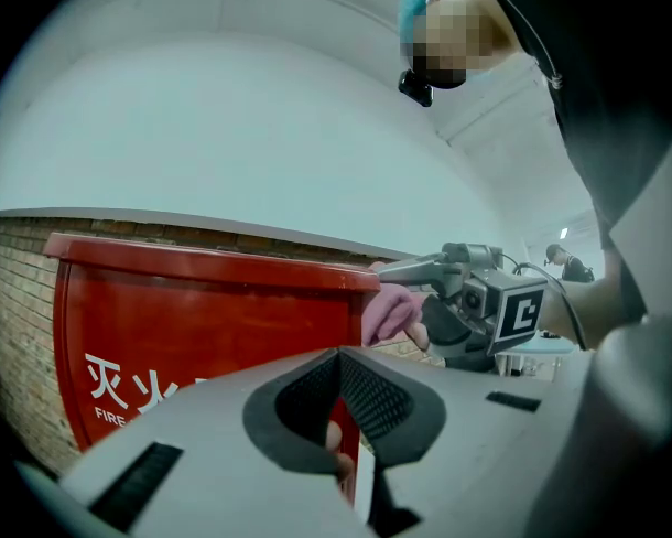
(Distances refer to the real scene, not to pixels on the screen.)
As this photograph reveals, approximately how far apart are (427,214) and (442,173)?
51.0 centimetres

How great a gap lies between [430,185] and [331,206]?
692mm

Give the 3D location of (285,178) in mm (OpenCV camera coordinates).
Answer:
(-143, -258, 425)

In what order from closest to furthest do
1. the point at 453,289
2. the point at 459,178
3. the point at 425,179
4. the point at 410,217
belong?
the point at 453,289, the point at 410,217, the point at 425,179, the point at 459,178

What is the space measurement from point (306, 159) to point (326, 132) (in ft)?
0.632

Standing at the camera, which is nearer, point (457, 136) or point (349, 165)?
point (349, 165)

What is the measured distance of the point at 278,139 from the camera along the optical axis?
432mm

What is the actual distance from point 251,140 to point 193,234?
1.066ft

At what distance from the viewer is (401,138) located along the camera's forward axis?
776mm

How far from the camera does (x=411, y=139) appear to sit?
835 millimetres

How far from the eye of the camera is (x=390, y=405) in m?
0.062

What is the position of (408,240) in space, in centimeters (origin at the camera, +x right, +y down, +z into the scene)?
(28.4, -11.0, 61.9)

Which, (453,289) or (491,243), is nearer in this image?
(453,289)

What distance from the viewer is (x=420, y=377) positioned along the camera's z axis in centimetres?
6.3

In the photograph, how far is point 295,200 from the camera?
42.9 cm

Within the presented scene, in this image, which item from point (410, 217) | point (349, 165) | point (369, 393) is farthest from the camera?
point (410, 217)

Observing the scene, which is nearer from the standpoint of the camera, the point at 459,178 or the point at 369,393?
the point at 369,393

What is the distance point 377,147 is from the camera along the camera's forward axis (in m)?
0.648

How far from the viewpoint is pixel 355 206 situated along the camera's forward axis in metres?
0.519

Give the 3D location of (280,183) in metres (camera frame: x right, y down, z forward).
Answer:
(-0.154, -0.235, 0.415)

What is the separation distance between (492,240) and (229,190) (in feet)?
6.584

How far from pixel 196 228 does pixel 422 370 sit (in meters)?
0.523

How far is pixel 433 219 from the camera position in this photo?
0.744 metres
